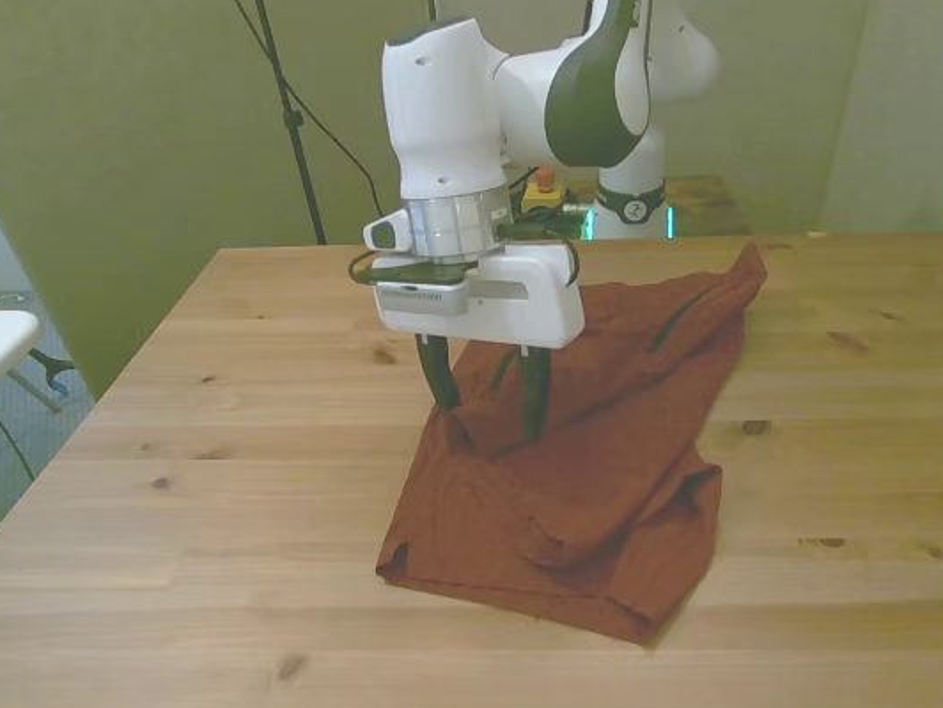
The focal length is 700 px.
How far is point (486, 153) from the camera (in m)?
0.541
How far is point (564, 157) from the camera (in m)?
0.563
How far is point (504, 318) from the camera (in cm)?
56.3
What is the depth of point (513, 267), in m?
0.541
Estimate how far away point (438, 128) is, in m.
0.517
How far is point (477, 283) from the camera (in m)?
0.571
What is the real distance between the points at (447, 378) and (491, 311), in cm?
11.0
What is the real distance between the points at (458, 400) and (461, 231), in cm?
19.1
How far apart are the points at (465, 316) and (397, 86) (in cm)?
19.1
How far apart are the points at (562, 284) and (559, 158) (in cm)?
10.7
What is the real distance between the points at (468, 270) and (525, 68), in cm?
17.1
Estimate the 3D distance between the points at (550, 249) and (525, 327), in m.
0.066
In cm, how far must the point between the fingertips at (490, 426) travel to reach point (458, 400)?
4.4
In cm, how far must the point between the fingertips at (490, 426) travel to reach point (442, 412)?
4.9
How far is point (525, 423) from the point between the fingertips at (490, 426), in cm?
5.4
